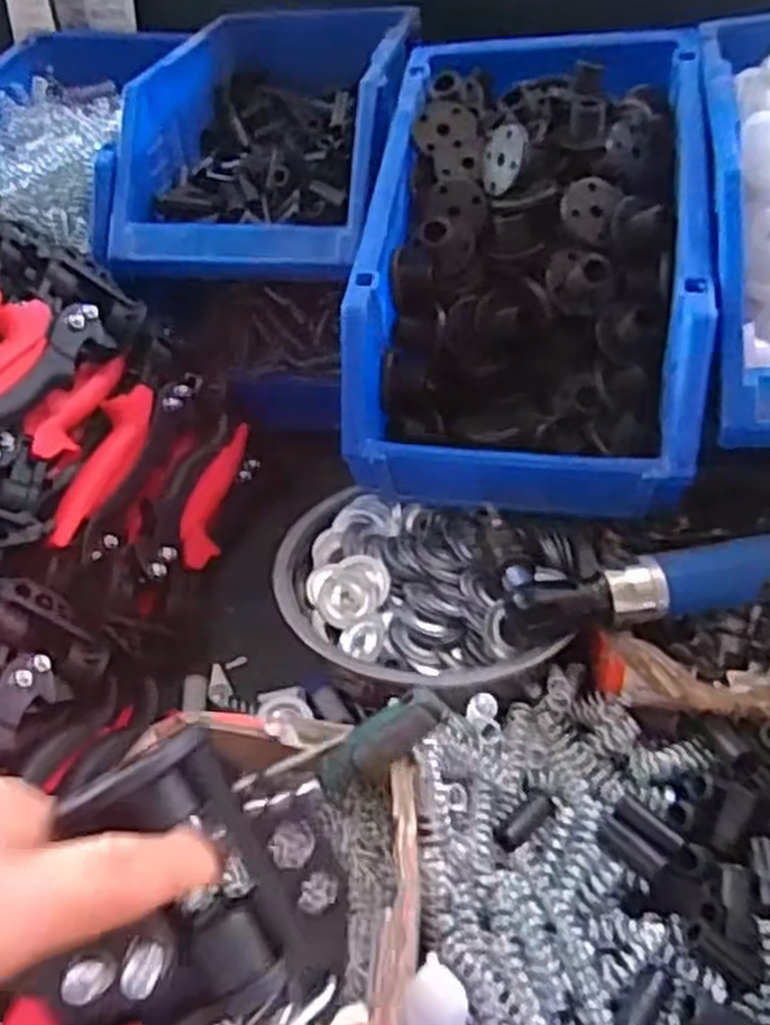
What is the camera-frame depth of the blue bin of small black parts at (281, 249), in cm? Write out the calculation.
Opposite edges: (116, 143), (385, 143)
Physical size across the view ≈ 22.2 cm
Apparent size = 385 - 116 = 269 px
Focal length ≈ 890 px
Depth = focal length · physical size / apparent size = 890 · 22.2 / 269 = 73.4 cm
